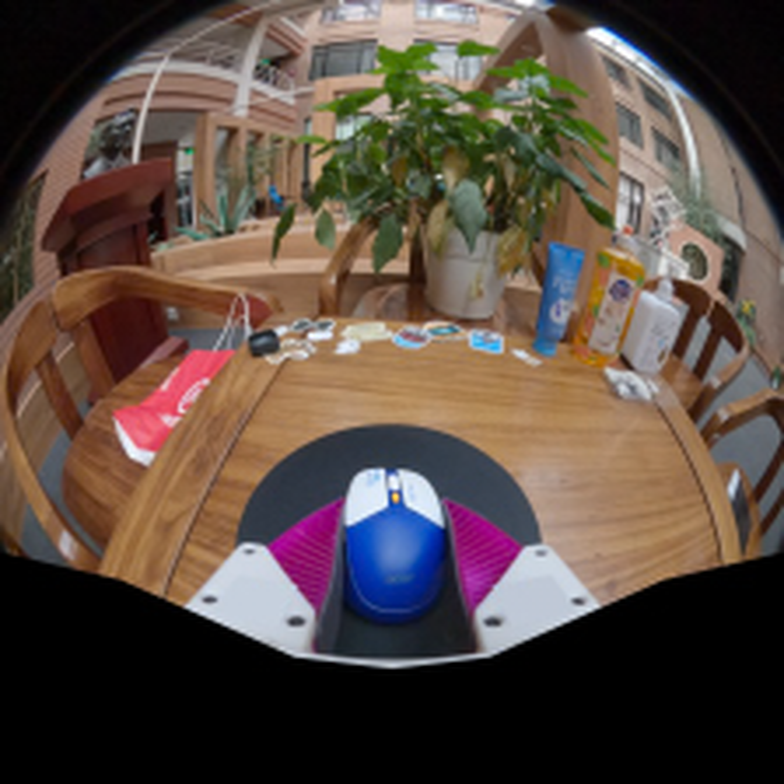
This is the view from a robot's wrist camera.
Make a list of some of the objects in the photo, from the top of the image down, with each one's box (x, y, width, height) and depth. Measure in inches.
- white plant pot: [424, 228, 84, 90], 29.9 in
- blue tube: [532, 242, 52, 115], 12.6 in
- orange liquid bottle: [574, 242, 70, 126], 13.5 in
- sticker: [424, 322, 42, 18], 17.1 in
- sticker: [343, 322, 49, 21], 16.6 in
- sticker: [392, 326, 38, 24], 16.3 in
- sticker: [469, 329, 35, 25], 16.4 in
- small black case: [248, 329, 32, 28], 13.9 in
- red paper bag: [112, 350, 122, 116], 15.2 in
- black round mouse pad: [238, 424, 301, 234], 9.1 in

